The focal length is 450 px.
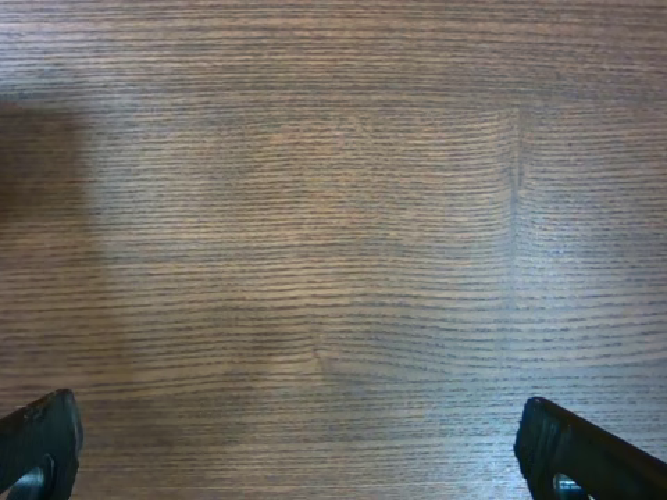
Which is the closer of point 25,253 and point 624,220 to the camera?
point 25,253

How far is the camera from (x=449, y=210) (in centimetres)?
17.3

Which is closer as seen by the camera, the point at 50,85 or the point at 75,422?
the point at 75,422

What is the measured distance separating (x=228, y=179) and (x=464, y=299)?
10.0cm

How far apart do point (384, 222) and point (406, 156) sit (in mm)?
26

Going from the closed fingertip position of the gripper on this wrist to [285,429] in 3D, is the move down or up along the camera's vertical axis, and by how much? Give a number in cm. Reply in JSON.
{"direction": "down", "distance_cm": 3.5}

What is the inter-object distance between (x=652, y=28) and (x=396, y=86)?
0.329ft

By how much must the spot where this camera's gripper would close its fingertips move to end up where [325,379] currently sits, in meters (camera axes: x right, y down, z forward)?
(0.003, 0.015, 0.078)

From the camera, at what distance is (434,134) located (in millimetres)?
170

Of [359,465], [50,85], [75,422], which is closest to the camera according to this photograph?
[75,422]

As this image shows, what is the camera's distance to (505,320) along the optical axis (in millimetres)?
179

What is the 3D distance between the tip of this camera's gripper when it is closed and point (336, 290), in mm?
79

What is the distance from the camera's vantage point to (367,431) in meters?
0.176

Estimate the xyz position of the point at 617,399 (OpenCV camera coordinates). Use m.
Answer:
(0.113, 0.060, 0.186)

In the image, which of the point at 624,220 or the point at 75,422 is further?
the point at 624,220

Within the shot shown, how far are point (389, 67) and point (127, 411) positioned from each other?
0.162 meters

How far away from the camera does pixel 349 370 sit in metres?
0.174

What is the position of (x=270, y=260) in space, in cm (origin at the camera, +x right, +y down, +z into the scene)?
(-2.4, 0.4, 16.8)

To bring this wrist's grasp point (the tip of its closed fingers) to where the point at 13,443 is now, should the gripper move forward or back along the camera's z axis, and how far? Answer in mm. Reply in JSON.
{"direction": "back", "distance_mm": 25}

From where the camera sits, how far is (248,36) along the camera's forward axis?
0.161 metres

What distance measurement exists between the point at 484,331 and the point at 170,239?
4.90 inches

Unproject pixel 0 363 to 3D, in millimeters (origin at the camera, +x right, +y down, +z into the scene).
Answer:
(-124, 42, 160)

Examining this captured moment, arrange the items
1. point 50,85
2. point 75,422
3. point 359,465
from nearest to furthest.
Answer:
point 75,422 < point 50,85 < point 359,465

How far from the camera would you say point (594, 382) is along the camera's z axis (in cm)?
18.4

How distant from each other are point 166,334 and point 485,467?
13.6 cm

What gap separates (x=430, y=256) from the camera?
0.570ft

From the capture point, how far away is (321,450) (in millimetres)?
175
